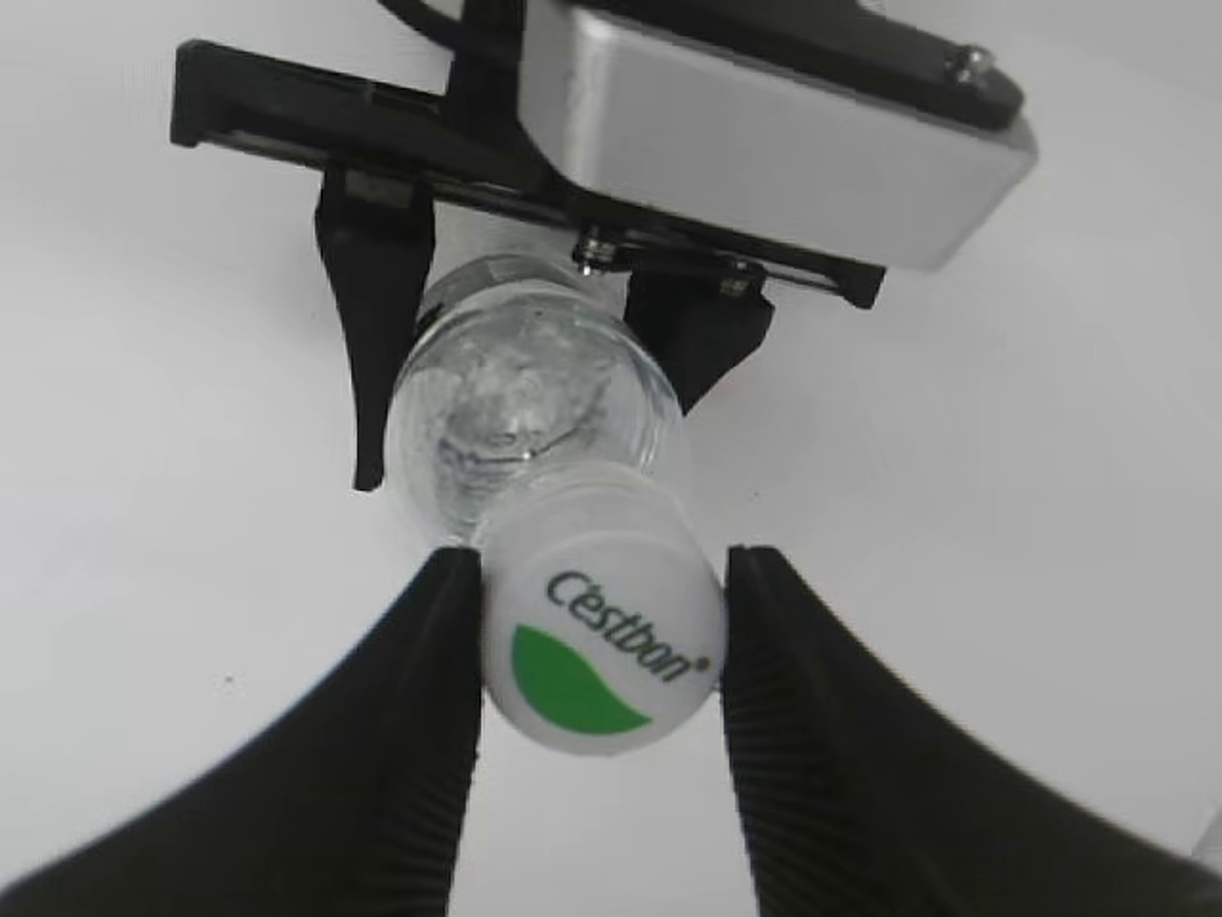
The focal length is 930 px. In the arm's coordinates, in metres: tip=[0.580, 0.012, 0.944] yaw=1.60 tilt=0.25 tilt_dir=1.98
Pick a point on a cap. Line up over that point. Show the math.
Cap: at (600, 646)
Where the gripper would land: (606, 619)
Gap right in the image ~ -0.002 m
Gap up in the image ~ -0.001 m
Image right, in the arm's axes = (cos(yaw), sin(yaw)) = (cos(1.60), sin(1.60)) = (-0.029, 1.000)
Image up, in the arm's axes = (-sin(yaw), cos(yaw)) = (-1.000, -0.029)
Move = gap right * image right + gap up * image up = -0.002 * (-0.029, 1.000) + (-0.001) * (-1.000, -0.029) = (0.001, -0.002) m
Goal = tip + move = (0.580, 0.012) + (0.001, -0.002) = (0.581, 0.010) m
Distance to move = sqrt(0.001**2 + (-0.002)**2) = 0.002 m
Lined up to begin with (within 0.02 m)? 0.002 < 0.02, so yes
